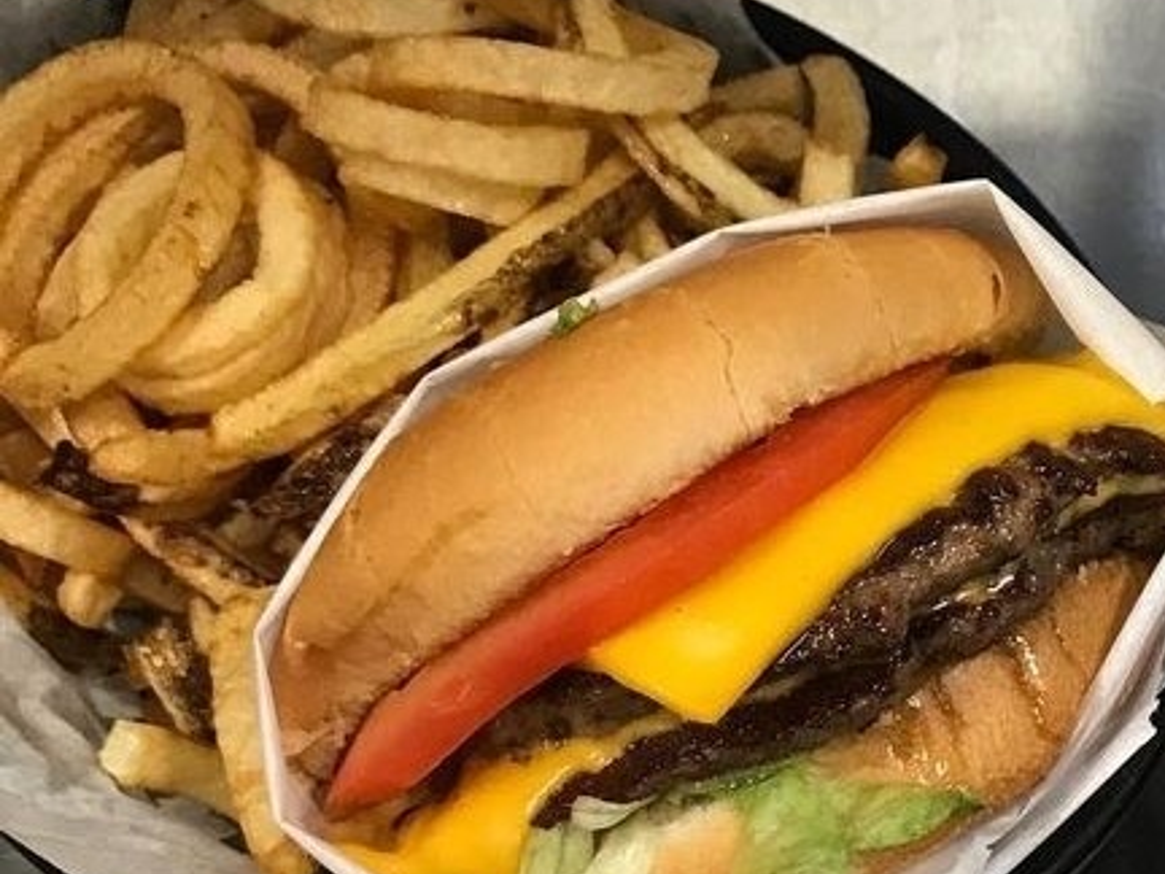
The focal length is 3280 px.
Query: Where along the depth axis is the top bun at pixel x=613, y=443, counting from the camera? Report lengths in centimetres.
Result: 39.0
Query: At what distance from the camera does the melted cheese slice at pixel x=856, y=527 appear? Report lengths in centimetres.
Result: 39.8
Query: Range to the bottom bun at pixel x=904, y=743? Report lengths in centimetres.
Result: 40.6
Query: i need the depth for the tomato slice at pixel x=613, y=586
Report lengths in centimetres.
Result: 38.8
